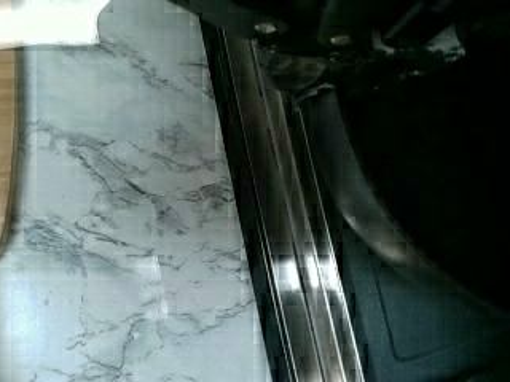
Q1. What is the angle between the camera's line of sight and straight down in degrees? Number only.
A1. 22

